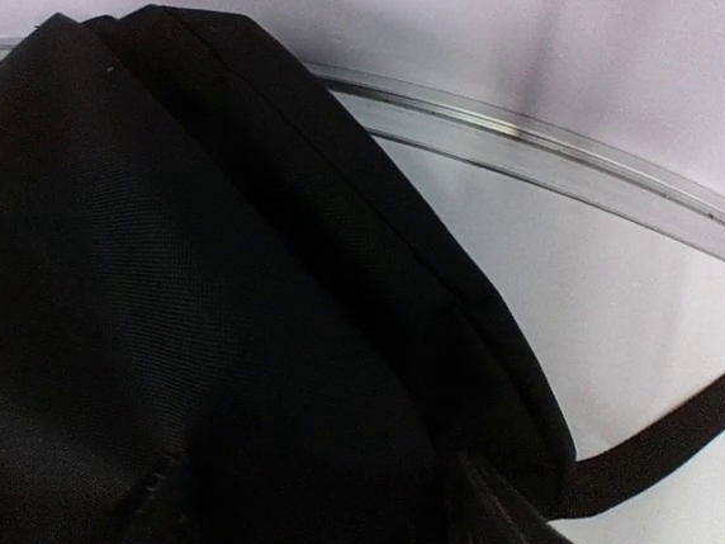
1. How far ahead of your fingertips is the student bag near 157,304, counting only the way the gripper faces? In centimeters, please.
2.8 cm
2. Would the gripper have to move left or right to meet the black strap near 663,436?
right
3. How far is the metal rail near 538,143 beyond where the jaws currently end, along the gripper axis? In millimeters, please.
152 mm
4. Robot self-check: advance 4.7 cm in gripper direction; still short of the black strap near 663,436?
no
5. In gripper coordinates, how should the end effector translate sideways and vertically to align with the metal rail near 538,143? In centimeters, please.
11.1 cm to the right / 4.7 cm up
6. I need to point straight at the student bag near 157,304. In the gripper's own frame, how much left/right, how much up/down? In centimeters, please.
4.5 cm to the left / 2.9 cm up
